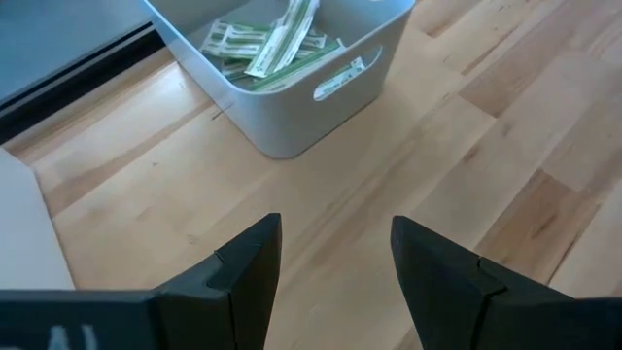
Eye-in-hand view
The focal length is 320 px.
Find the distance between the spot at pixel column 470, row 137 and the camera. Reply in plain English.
In camera coordinates, the spot at pixel column 470, row 137 has a depth of 0.244 meters.
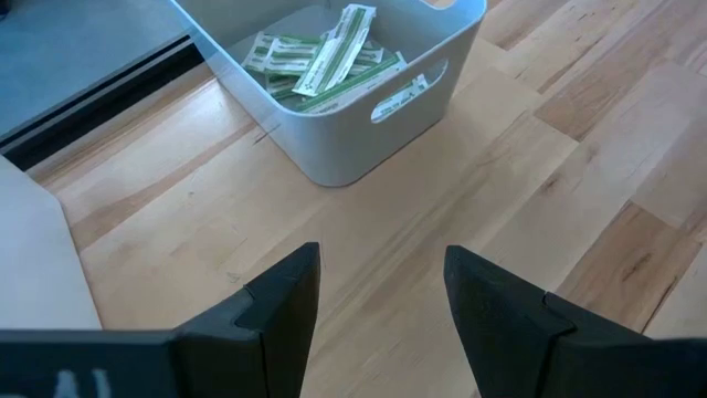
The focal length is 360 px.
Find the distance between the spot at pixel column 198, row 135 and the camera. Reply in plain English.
In camera coordinates, the spot at pixel column 198, row 135 has a depth of 0.276 meters.
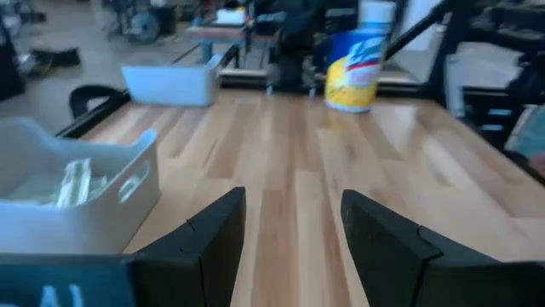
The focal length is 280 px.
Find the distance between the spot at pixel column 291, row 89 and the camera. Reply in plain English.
In camera coordinates, the spot at pixel column 291, row 89 has a depth of 0.696 meters.
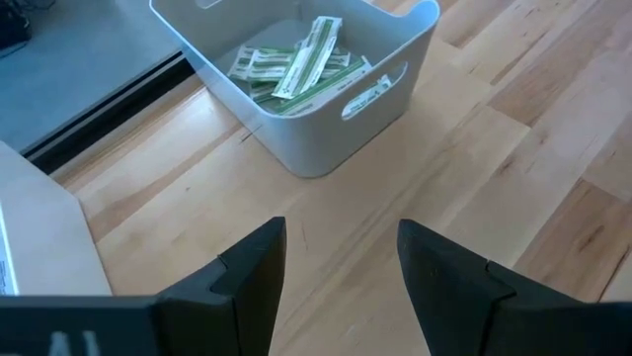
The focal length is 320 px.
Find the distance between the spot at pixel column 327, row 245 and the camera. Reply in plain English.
In camera coordinates, the spot at pixel column 327, row 245 has a depth of 0.220 meters.
